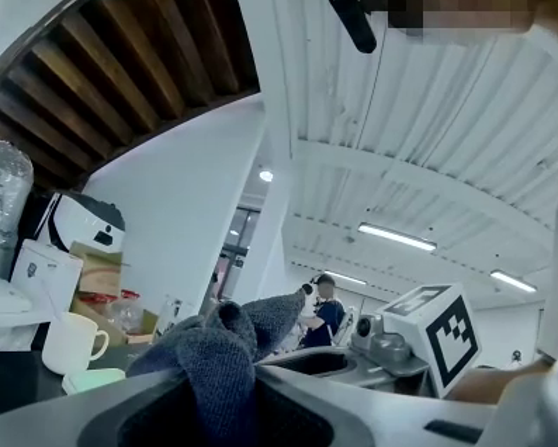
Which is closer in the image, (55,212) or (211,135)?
(55,212)

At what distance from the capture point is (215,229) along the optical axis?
1.41m

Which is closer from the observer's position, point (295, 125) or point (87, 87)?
point (87, 87)

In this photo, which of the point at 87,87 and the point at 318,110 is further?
the point at 318,110

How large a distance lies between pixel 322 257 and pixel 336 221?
1366 mm

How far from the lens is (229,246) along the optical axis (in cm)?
582.9

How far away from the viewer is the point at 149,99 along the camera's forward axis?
1486 millimetres

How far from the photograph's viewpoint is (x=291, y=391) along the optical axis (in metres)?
0.07

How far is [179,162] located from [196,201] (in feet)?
1.42

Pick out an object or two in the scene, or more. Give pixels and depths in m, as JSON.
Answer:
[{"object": "cloth", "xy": [219, 371], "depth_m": 0.071}]

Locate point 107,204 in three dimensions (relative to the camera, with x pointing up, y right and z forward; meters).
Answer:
(0.175, -1.111, 1.128)

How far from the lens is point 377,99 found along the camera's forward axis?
1729mm

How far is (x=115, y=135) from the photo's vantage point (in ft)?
4.91

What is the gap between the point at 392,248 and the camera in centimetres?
377.2

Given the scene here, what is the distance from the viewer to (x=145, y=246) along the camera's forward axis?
133.5 centimetres

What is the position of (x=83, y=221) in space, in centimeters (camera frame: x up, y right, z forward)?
(6.6, -114.7, 94.1)

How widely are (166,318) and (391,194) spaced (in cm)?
292.7

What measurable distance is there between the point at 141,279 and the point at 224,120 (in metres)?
1.51
